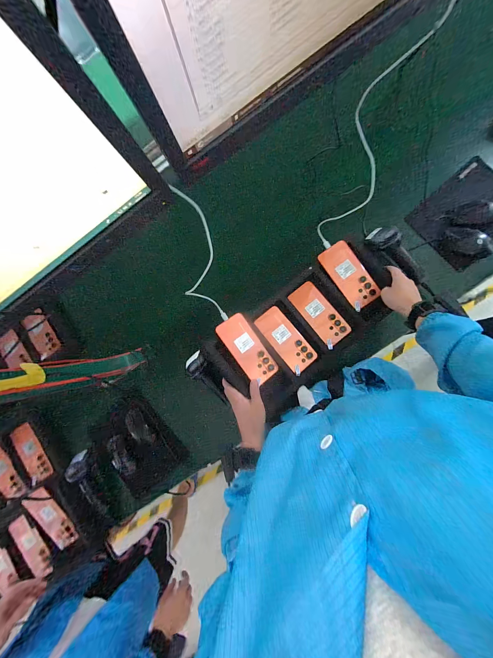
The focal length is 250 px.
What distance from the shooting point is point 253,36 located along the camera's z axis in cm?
18.2

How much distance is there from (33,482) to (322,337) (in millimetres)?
888

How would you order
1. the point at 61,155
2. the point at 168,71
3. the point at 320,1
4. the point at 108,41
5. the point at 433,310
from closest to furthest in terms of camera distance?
the point at 108,41, the point at 168,71, the point at 320,1, the point at 61,155, the point at 433,310

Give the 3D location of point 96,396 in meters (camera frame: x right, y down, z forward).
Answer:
(-0.414, 0.186, 0.675)

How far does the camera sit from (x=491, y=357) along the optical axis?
0.338 metres

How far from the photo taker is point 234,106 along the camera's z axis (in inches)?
8.84

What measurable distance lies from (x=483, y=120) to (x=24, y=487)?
1.541m

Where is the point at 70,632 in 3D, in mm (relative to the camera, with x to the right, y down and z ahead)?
(-427, 734, 595)

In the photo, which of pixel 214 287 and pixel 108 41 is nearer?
pixel 108 41

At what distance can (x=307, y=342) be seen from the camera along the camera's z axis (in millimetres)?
612

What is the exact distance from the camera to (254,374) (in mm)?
566

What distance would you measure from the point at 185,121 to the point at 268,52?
8.5 centimetres

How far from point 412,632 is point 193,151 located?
0.387 metres

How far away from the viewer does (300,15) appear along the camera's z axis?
187 mm

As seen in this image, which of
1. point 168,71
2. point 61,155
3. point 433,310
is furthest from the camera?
point 433,310

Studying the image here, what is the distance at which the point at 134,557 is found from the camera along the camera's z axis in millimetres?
769

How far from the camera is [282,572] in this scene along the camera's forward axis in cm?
21.9

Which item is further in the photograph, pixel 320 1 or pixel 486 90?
pixel 486 90

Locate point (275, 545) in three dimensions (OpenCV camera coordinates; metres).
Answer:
(0.029, 0.214, 0.243)

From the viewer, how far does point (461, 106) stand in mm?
573

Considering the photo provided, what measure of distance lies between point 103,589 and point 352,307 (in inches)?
40.64

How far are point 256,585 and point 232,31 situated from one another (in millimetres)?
444

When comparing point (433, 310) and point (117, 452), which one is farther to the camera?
point (117, 452)
